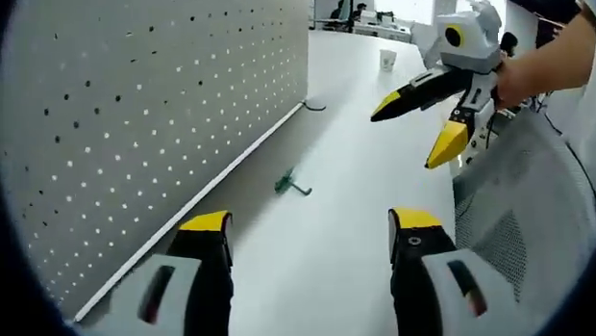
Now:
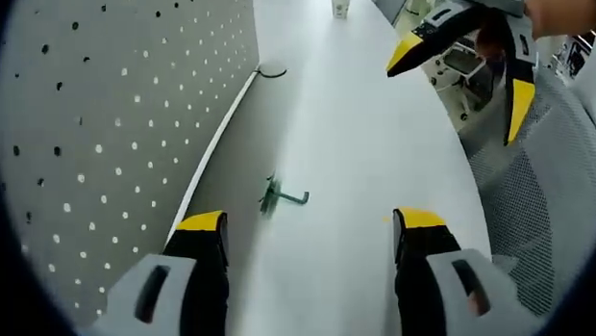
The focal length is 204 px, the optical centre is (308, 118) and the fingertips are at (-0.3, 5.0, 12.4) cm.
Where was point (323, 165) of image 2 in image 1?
[330, 174]
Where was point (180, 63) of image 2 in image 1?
[235, 88]
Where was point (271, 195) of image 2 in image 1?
[285, 182]
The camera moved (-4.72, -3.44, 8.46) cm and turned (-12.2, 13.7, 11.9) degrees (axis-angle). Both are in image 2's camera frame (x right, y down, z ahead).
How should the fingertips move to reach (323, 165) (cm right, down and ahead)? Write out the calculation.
In image 1: (330, 174)
Lens distortion: small
Corrected for the turn = (330, 174) rotated by (12.2, -13.7, -11.9) degrees = (288, 129)
Disparity in y = 129 - 165 = -36 px
Pixels from centre = 129 - 118 = 11 px
Depth = (focal length × move down - pixels from centre × move ahead) / disparity = (204 × (-3.44) - 11 × 8.46) / (-36) = (-701.76 - 93.06) / (-36) = -794.82 / (-36) = 22.1 cm
Right of the camera = (x - centre x) × depth / focal length = (323 - 308) × 22.1 / 204 = 1.6 cm
Down from the camera = (y - centre y) × depth / focal length = (165 - 118) × 22.1 / 204 = 5.1 cm
Offset = (right, down, depth) - fingertips = (1.6, 5.1, 22.1) - (-0.3, 5.0, 12.4) = (1.9, 0.1, 9.7) cm
If I closed now, would that point be between the fingertips? no
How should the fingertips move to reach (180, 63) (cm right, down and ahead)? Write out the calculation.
In image 1: (235, 88)
Lens distortion: too large to triangulate
Estimated depth ≈ 16.4 cm
Right of the camera ≈ -12.5 cm
Down from the camera ≈ -5.4 cm
Offset = (right, down, depth) - fingertips = (-12.5, -5.4, 16.4) - (-0.3, 5.0, 12.4) = (-12.2, -10.4, 4.0) cm
If I closed now, would that point be between the fingertips? no
